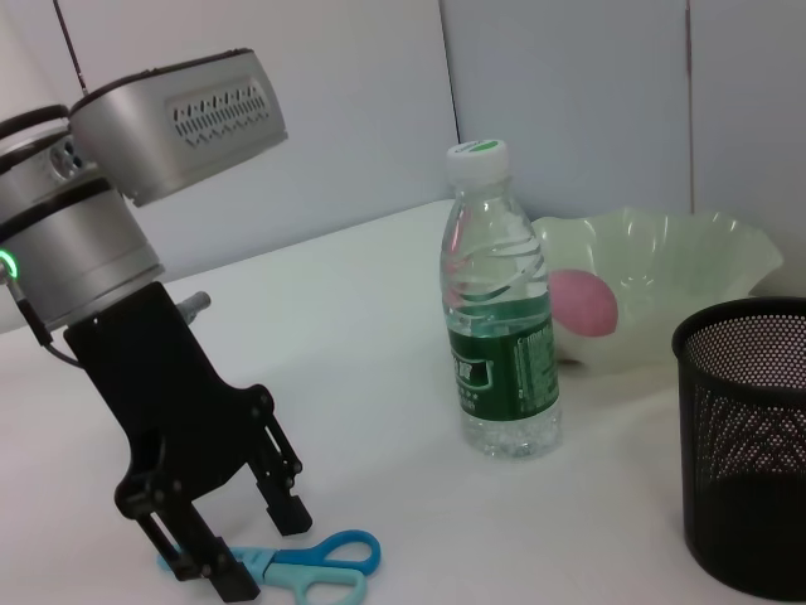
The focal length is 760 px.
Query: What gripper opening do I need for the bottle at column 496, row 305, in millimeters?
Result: 57mm
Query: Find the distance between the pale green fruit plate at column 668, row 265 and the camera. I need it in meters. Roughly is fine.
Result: 0.61m
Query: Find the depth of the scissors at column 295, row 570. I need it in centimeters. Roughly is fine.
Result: 38cm
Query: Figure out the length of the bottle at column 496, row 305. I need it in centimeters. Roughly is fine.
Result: 18cm
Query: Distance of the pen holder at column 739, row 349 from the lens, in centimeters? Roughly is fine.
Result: 35cm
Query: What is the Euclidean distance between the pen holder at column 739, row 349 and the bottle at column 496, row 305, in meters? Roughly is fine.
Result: 0.12m
